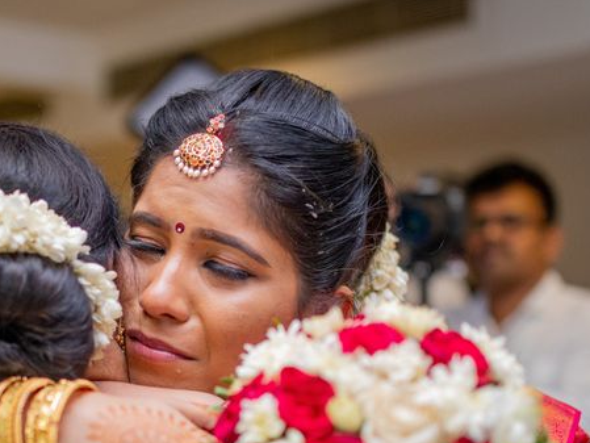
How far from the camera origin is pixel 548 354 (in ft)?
14.3

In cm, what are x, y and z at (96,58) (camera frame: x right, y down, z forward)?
(-153, -125, 897)

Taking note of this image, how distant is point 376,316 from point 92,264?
0.30 m

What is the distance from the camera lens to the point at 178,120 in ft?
5.24

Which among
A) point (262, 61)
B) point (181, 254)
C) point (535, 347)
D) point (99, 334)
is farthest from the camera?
point (262, 61)

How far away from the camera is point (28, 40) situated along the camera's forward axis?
868cm

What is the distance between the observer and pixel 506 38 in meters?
6.12

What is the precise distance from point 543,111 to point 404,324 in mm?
6696

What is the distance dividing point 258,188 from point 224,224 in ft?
0.22

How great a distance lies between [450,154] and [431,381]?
806 cm

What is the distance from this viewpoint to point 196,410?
4.00ft

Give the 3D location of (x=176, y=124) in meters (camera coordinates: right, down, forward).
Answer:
(-0.16, -0.13, 1.60)

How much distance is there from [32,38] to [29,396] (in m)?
7.92

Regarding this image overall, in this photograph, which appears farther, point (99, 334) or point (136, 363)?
point (136, 363)

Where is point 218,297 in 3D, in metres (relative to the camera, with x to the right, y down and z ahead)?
(-0.10, 0.10, 1.47)

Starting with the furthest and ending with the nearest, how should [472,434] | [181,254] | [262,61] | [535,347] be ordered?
[262,61] > [535,347] > [181,254] > [472,434]

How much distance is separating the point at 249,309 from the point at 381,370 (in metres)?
0.46

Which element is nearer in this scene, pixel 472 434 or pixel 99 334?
pixel 472 434

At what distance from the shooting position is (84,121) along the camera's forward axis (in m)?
9.25

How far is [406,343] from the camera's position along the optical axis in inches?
41.9

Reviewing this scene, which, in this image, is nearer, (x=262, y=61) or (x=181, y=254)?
(x=181, y=254)

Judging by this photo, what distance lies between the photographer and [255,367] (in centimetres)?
111

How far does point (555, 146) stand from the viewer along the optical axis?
27.7 ft
